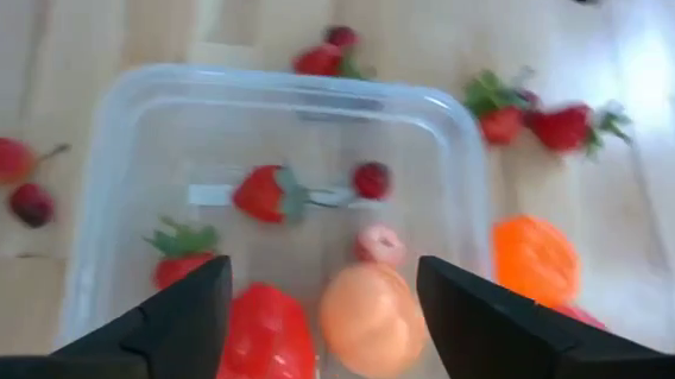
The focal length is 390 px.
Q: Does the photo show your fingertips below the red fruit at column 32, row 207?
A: yes
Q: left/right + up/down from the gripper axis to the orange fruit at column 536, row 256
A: right by 11.5 centimetres, then down by 4.1 centimetres
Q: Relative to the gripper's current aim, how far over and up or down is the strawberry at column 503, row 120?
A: right by 11.2 centimetres, then up by 2.2 centimetres
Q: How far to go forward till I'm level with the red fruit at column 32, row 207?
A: 9.3 centimetres
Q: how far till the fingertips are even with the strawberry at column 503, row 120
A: 14.2 centimetres
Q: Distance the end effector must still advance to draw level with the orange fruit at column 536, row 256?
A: 8.7 centimetres
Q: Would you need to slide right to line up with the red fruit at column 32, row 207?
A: no
